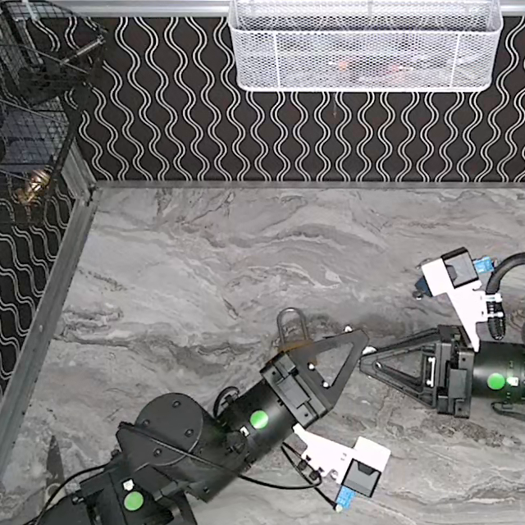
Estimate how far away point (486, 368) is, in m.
0.55
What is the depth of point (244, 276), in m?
1.09
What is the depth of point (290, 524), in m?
0.83
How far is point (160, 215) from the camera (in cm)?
118.7
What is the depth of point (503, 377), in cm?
55.2
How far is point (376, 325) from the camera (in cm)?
103.7
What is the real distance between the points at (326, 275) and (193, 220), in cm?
29.2
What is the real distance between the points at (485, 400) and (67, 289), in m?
0.81
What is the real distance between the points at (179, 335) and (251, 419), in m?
0.52
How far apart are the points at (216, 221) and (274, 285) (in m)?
0.19
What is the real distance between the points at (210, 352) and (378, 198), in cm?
44.9
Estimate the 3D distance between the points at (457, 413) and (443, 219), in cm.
68.0
